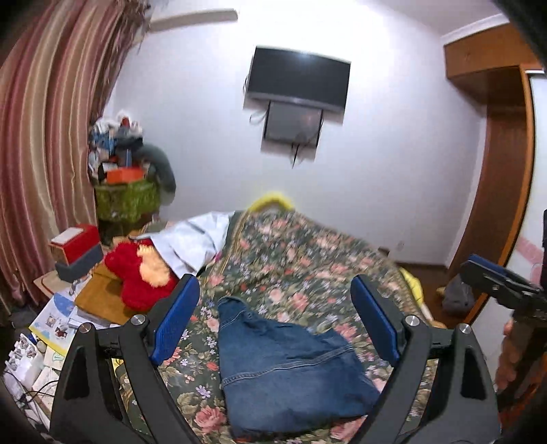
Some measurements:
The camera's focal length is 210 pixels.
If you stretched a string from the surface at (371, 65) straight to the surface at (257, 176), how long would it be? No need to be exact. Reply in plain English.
The surface at (371, 65) and the surface at (257, 176) are 1.4 m apart.
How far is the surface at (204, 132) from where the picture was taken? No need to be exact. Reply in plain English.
Looking through the camera, the surface at (204, 132) is about 1.5 m away.
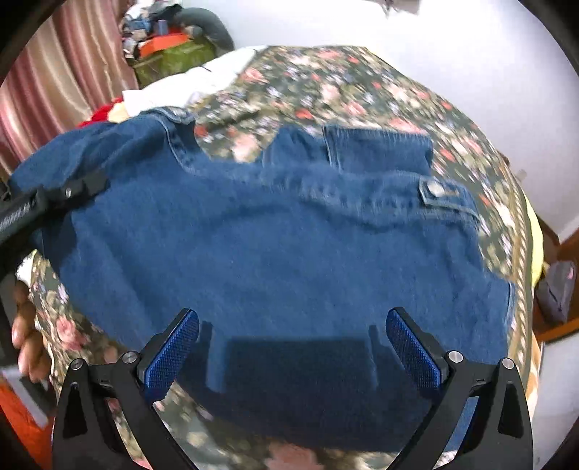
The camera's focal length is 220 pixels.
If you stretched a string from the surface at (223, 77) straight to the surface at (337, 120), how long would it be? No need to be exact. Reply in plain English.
The surface at (223, 77) and the surface at (337, 120) are 0.3 m apart.
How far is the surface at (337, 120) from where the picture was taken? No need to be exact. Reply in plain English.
Looking through the camera, the surface at (337, 120) is about 0.4 m away.
